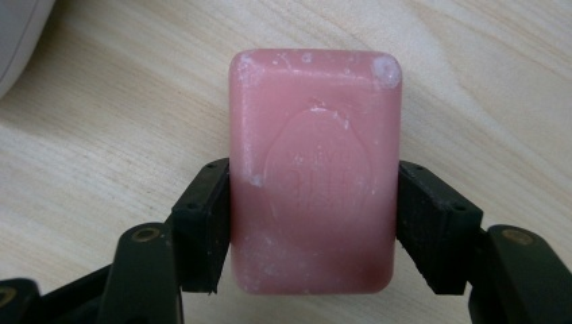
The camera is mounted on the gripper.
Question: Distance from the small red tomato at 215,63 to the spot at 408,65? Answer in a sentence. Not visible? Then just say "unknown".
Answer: unknown

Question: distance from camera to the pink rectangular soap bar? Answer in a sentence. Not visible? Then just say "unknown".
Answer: The depth at the pink rectangular soap bar is 77 millimeters.

